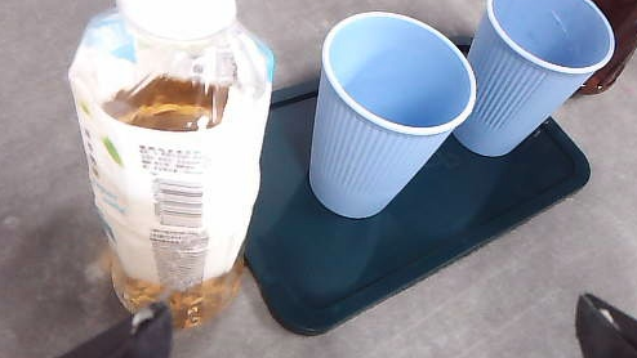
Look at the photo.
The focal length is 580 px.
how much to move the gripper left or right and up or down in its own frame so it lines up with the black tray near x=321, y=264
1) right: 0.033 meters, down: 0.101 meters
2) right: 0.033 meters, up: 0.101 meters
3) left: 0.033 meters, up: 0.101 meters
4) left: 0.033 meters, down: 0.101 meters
4
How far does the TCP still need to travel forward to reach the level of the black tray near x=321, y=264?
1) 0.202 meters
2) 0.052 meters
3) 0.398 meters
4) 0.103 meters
1
